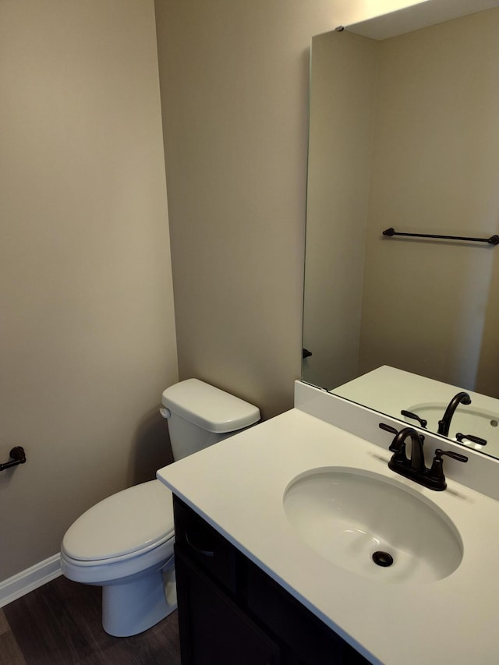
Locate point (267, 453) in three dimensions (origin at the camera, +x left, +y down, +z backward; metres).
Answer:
(-0.05, 0.34, -1.26)

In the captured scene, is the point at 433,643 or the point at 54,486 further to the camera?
the point at 54,486

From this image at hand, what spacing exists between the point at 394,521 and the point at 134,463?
137 cm

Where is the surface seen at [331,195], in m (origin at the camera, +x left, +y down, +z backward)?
(-0.25, -0.41, -1.36)

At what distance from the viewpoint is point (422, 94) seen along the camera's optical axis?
44.1 inches

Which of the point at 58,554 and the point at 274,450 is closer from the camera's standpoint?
the point at 274,450

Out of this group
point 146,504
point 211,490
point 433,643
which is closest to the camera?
point 433,643

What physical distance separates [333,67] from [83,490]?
6.14 ft

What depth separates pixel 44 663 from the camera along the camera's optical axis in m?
1.61

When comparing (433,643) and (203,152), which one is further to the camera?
(203,152)

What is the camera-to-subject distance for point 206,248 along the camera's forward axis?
5.98 ft

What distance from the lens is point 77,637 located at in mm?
1713

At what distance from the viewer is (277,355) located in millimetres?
1641

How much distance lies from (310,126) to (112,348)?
1.19 meters

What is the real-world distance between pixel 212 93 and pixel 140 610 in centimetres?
191

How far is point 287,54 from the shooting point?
135 cm

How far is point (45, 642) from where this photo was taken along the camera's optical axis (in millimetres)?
1691

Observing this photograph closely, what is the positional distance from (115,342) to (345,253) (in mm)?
1069

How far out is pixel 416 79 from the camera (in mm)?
1125

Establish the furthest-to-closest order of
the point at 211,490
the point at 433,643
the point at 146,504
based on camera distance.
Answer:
the point at 146,504 → the point at 211,490 → the point at 433,643

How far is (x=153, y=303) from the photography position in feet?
6.66

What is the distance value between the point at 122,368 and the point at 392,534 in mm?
1310

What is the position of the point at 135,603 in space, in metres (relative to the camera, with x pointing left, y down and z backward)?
(0.42, 1.01, -1.69)
